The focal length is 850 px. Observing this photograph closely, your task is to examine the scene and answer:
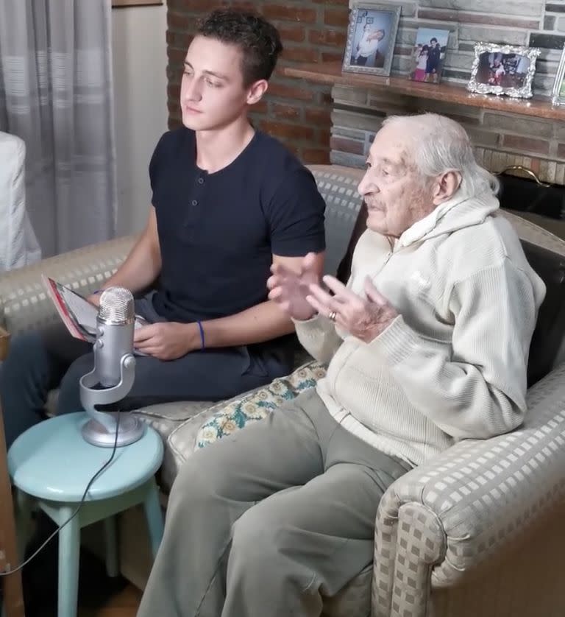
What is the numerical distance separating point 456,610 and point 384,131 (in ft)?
2.73

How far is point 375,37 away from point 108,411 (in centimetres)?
168

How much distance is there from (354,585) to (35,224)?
2.03 metres

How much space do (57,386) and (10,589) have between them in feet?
1.54

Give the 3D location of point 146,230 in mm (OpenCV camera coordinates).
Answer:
(-335, -190, 2078)

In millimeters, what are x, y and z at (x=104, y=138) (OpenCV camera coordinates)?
(-633, -605, 3010)

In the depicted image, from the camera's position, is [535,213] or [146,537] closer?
[146,537]

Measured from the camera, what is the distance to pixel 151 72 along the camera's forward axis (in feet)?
11.6

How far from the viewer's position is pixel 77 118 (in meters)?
2.96

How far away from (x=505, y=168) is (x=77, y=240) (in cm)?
153

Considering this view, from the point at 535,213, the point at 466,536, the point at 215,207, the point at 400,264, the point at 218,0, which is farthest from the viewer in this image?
the point at 218,0

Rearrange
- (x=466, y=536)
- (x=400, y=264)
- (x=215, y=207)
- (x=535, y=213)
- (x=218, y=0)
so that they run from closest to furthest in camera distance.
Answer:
(x=466, y=536) < (x=400, y=264) < (x=215, y=207) < (x=535, y=213) < (x=218, y=0)

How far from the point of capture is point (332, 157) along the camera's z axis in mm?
3027

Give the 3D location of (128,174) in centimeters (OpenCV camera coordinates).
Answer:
(-64, -56, 355)

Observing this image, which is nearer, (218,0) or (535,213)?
(535,213)

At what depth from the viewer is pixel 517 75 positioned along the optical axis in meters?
2.44

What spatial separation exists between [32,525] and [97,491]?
1.15ft

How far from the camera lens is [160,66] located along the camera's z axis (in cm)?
357

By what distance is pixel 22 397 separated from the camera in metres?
1.80

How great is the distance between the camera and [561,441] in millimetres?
1428

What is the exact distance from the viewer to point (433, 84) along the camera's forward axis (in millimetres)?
2617

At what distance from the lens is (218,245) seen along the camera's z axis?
1.86m

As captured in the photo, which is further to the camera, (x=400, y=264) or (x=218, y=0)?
(x=218, y=0)
